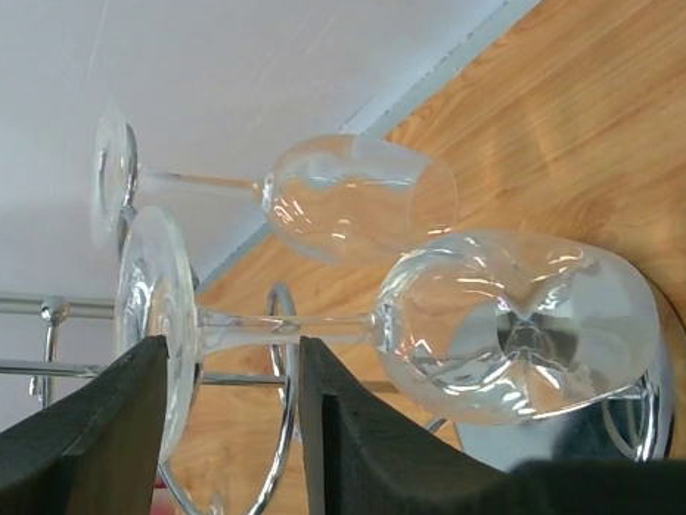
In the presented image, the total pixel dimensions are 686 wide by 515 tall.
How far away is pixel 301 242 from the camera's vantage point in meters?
0.33

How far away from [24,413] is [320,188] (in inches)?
34.88

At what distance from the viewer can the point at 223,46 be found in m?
0.46

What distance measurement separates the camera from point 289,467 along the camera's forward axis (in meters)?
0.63

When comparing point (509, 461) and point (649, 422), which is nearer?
point (649, 422)

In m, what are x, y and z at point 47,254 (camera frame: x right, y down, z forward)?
(-0.408, -0.004, 0.831)

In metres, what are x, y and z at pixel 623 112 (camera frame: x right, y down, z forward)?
(0.138, -0.072, 0.338)

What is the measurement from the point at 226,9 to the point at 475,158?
0.19 m

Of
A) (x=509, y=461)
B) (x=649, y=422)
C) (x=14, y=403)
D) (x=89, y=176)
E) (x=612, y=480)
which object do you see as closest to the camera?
(x=612, y=480)

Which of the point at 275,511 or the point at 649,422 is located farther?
the point at 275,511

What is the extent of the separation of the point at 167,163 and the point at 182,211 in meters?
0.11

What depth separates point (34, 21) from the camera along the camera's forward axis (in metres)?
0.41

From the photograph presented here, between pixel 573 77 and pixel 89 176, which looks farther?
pixel 89 176

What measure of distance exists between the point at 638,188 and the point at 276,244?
0.45m

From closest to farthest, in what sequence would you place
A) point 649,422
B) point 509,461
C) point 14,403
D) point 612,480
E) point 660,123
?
point 612,480
point 649,422
point 660,123
point 509,461
point 14,403

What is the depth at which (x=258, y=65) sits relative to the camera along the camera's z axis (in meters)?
0.48

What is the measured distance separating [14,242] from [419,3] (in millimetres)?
611

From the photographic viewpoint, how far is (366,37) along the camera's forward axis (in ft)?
1.52

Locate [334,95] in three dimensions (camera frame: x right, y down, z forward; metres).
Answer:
(-0.009, -0.134, 0.531)

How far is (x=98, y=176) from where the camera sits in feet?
0.97

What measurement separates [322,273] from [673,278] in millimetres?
347

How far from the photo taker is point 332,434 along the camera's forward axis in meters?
0.09

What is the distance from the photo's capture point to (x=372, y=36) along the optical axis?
1.527 ft
